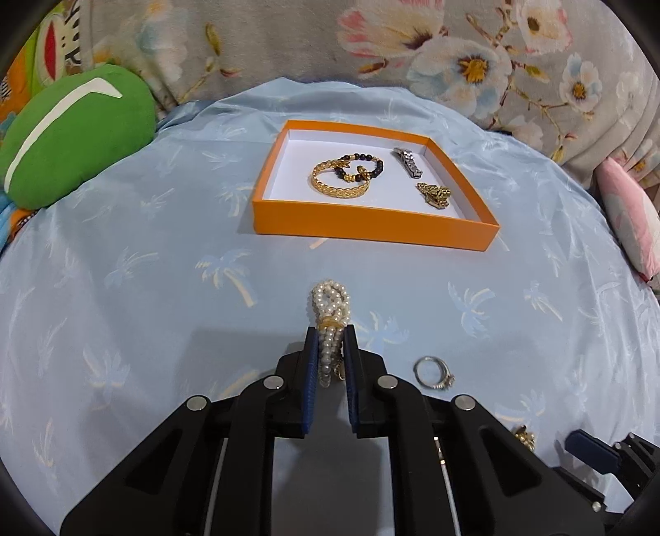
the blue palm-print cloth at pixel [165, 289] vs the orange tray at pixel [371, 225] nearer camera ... The blue palm-print cloth
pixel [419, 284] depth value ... 0.172 m
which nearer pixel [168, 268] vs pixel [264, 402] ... Pixel [264, 402]
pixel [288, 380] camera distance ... 0.081 m
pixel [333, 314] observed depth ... 0.141 m
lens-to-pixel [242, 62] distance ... 0.318 m
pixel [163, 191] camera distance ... 0.216 m
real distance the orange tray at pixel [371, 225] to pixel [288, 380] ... 0.133 m
